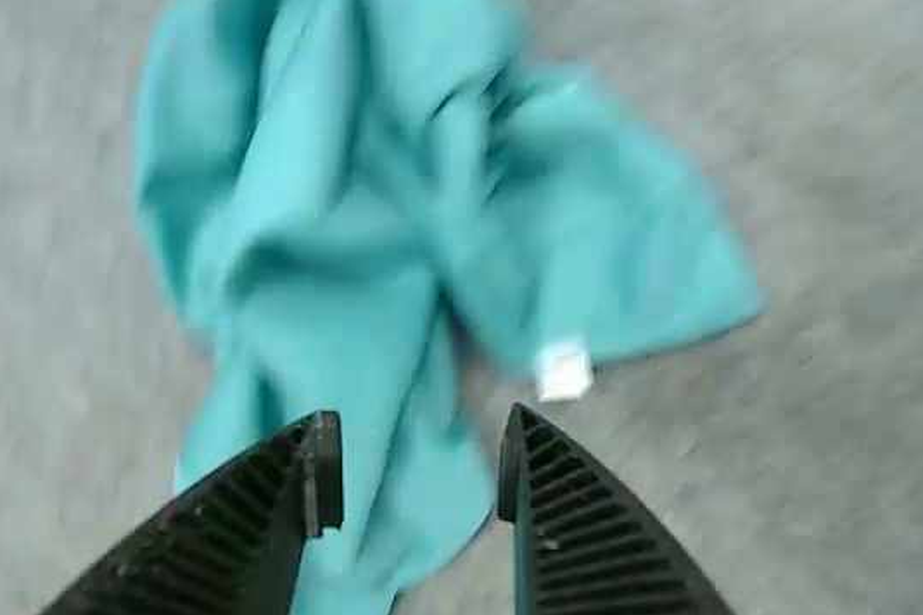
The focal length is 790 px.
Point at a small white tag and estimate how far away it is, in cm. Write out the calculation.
Position in the image: (564, 372)
Edges: (559, 342), (567, 400)
Size in the image = √((567 - 559)² + (400 - 342)²) = 59 px
Physical size ≈ 1.9 cm
Distance from the camera = focal length · physical size / size in the image = 790 · 1.9 / 59 = 25.4 cm
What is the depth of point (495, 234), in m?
0.25
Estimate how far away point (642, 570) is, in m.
0.09
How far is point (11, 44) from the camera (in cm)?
29.9
